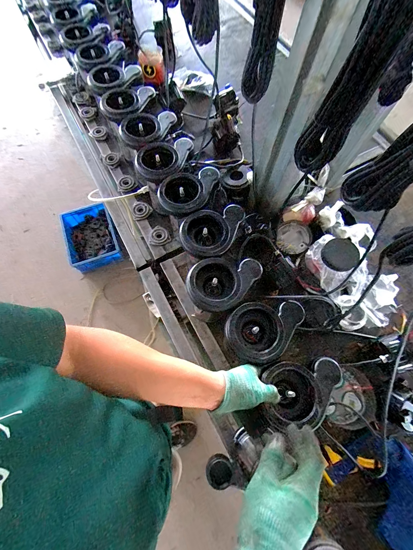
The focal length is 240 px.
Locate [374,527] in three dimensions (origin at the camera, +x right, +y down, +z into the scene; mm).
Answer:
(343, 516, 486)

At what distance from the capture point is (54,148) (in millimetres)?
1749

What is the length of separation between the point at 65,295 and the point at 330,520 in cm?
161.2

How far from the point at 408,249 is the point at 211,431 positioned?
1256mm

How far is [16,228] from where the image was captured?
1589 mm

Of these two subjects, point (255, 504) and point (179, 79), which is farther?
point (179, 79)

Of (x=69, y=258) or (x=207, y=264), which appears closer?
(x=207, y=264)

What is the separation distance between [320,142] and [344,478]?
680 millimetres

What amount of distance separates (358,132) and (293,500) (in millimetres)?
747

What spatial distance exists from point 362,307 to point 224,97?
0.86m

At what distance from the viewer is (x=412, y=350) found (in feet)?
1.87

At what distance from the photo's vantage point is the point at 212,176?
0.61m

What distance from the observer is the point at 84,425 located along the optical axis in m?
0.25

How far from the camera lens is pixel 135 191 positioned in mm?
794

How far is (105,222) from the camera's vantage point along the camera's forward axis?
1578 mm

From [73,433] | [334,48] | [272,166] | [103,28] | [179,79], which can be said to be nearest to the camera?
[73,433]

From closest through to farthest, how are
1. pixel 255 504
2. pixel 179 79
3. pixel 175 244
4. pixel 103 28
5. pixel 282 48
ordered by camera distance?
pixel 255 504 → pixel 282 48 → pixel 175 244 → pixel 103 28 → pixel 179 79

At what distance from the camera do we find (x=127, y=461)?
0.932 ft

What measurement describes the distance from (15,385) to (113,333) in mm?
166

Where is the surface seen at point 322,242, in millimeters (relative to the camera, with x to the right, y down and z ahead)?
(296, -83, 610)

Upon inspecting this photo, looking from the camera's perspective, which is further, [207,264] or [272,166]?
[272,166]

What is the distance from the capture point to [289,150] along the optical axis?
519 mm

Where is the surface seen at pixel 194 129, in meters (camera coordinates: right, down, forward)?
(-0.047, -0.577, 0.942)
